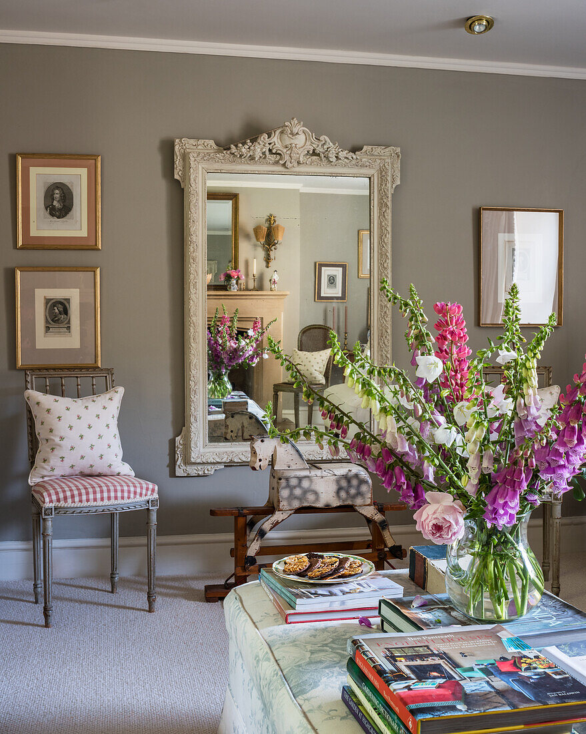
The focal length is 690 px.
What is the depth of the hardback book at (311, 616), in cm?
155.2
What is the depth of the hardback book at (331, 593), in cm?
158.2
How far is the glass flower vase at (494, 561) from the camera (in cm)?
135.0
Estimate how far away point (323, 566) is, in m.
1.688
